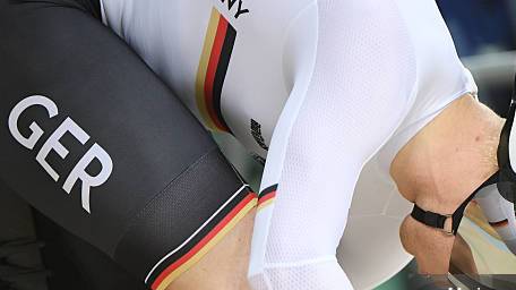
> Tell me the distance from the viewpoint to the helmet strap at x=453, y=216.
1.638 meters.
